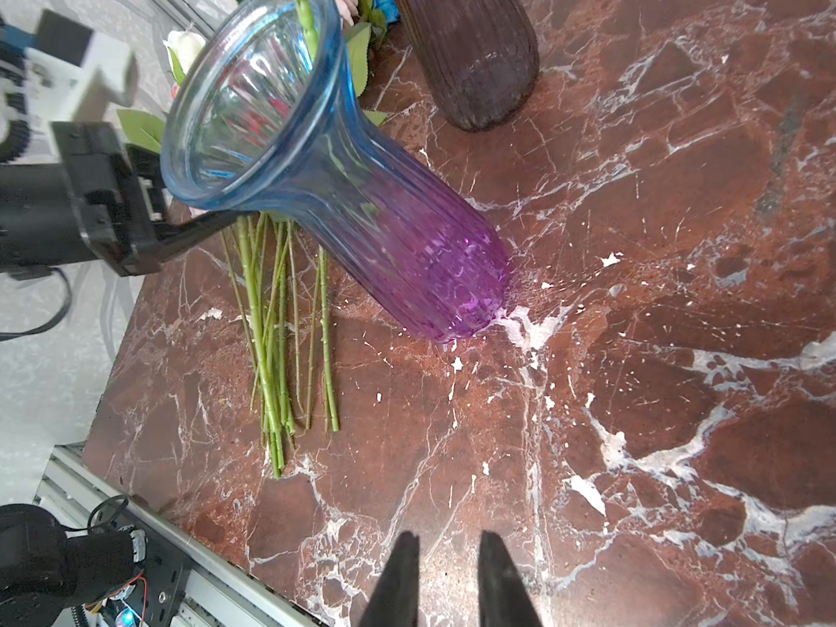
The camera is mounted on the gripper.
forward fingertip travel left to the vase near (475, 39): 30.3 centimetres
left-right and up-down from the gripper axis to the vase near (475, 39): right: 2.9 centimetres and up: 14.3 centimetres
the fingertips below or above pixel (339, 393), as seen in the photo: below
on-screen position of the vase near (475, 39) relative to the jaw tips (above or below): above
